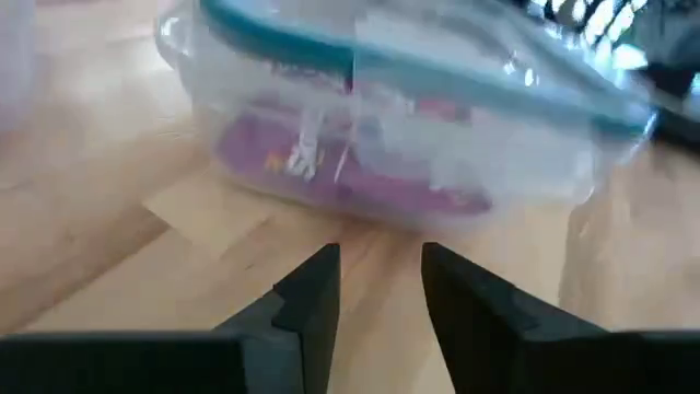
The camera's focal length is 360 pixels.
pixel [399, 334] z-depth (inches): 5
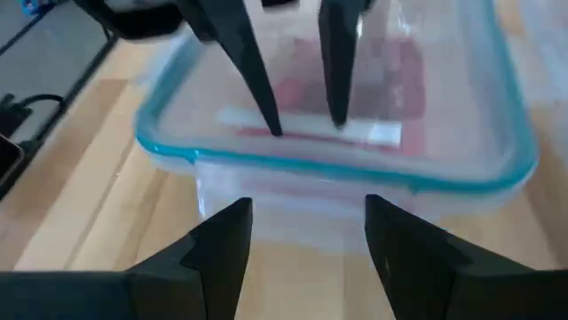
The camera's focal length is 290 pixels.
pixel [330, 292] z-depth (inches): 6
